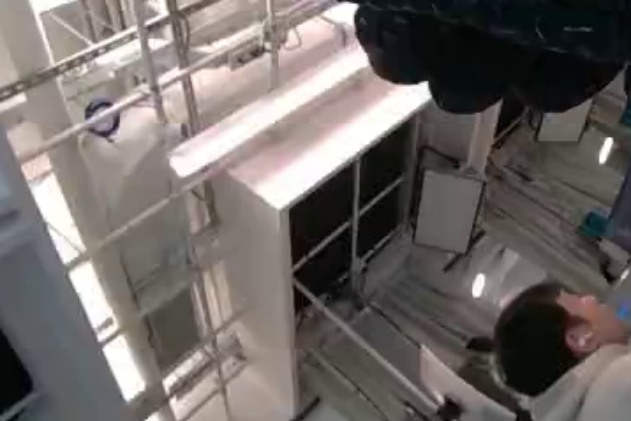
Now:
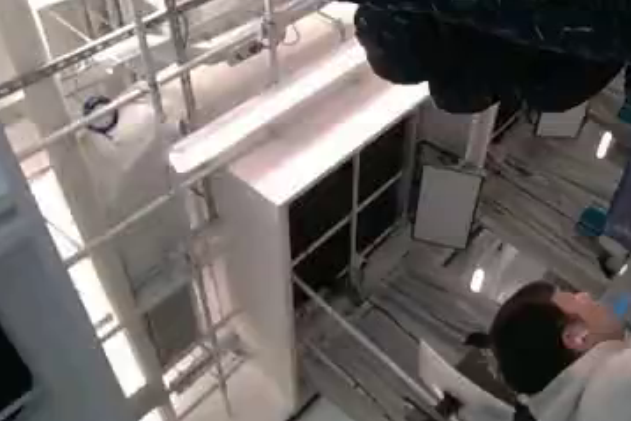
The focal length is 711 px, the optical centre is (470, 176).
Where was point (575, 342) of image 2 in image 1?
[578, 344]
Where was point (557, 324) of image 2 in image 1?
[561, 326]
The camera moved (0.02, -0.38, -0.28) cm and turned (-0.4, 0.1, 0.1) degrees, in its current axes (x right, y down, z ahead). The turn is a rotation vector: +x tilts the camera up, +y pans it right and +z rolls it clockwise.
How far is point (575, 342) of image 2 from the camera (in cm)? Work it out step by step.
Match in image 1: (578, 344)
Lens distortion: small
Without the rotation = (578, 344) rotated by (0.4, -0.1, -0.1) degrees = (577, 339)
Shift in y = 339 - 342 = -3 px, too small to triangulate
Depth by eye ~ 117.5 cm
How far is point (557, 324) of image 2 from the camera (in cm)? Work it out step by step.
Match in image 1: (561, 326)
Lens distortion: small
Without the rotation = (561, 326) rotated by (0.4, -0.1, -0.1) degrees = (560, 321)
Shift in x = 560 - 557 = 3 px, too small to triangulate
Depth by eye ~ 120.1 cm
